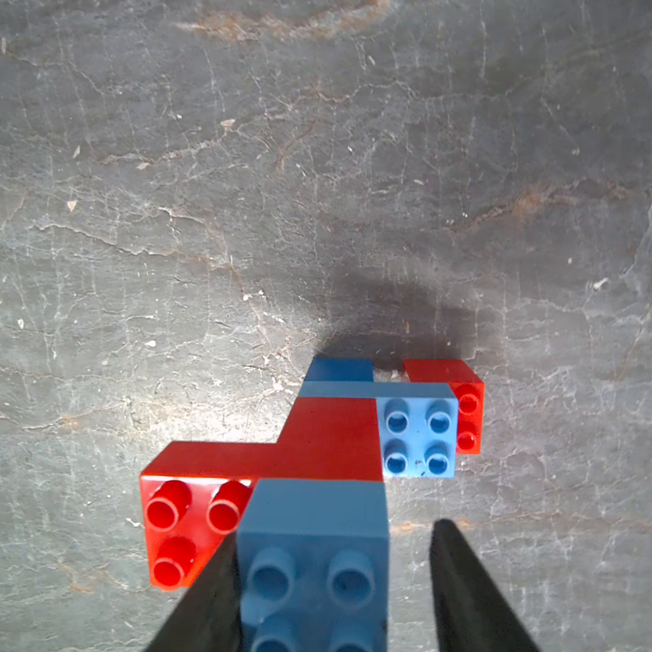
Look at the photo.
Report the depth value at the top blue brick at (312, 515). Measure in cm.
8.2 centimetres

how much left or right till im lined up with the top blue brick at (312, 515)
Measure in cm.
left: 0.6 centimetres

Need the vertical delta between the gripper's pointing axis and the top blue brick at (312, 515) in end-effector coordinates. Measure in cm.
up: 2.0 centimetres

